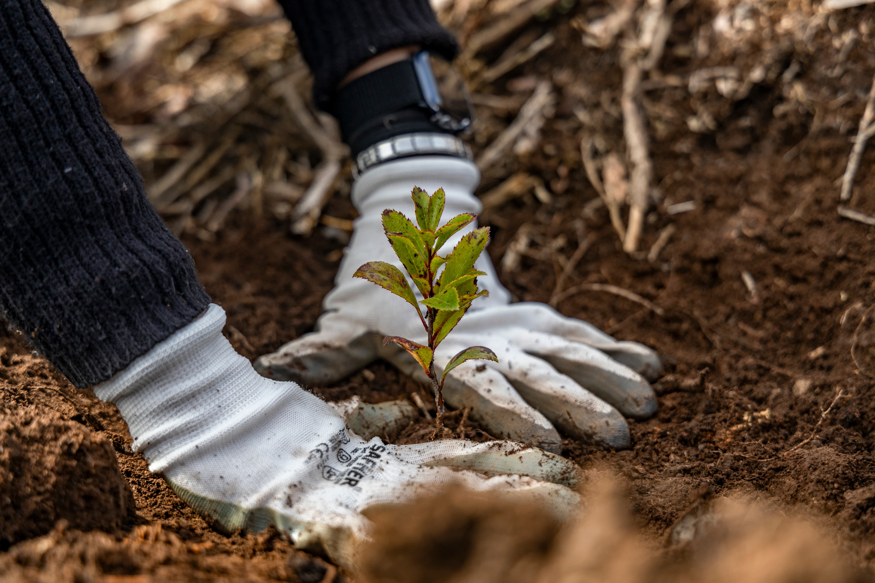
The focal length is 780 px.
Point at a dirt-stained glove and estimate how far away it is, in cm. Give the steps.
Pixel: (294, 447)
Edge pixels: (94, 392), (567, 514)
Size in the image = √((567 − 94)² + (514 − 392)²) = 488 px
Real size ≈ 19.9 cm
Depth = focal length × real size ÷ size in the image = 780 × 19.9 ÷ 488 = 31.8 cm
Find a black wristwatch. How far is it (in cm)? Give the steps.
Pixel: (404, 110)
Edge pixels: (339, 122), (469, 98)
Size in the image = √((469 − 339)² + (122 − 98)²) = 132 px
Real size ≈ 7.4 cm
Depth = focal length × real size ÷ size in the image = 780 × 7.4 ÷ 132 = 43.7 cm
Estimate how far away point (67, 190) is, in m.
0.306
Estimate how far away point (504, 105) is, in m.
0.577
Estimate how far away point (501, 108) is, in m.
0.577
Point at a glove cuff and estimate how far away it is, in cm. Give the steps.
Pixel: (421, 176)
Edge pixels: (353, 187), (479, 177)
Size in the image = √((479 − 353)² + (187 − 177)²) = 126 px
Real size ≈ 7.1 cm
Depth = focal length × real size ÷ size in the image = 780 × 7.1 ÷ 126 = 44.0 cm
